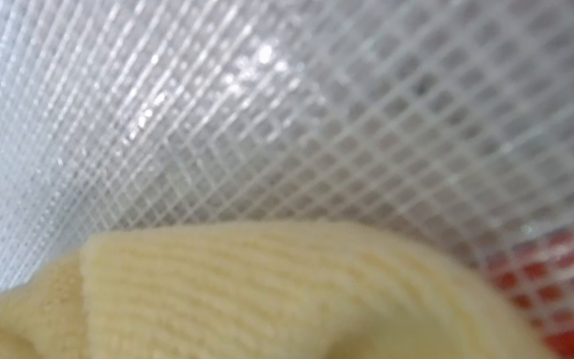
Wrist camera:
Question: Estimate depth: the point at column 390, row 213. Answer in a sentence.
Answer: In camera coordinates, the point at column 390, row 213 has a depth of 0.065m.

Question: What's the depth to the point at column 207, row 213? Answer in a sentence.
Answer: By my estimate, the point at column 207, row 213 is 0.075m from the camera.

Question: Report the depth value at the point at column 209, row 10. Answer in a sentence.
Answer: By my estimate, the point at column 209, row 10 is 0.060m from the camera.

Question: Please report the distance between the lens and the point at column 124, row 66. Answer in a sentence.
Answer: The camera's distance to the point at column 124, row 66 comes out to 0.067m.

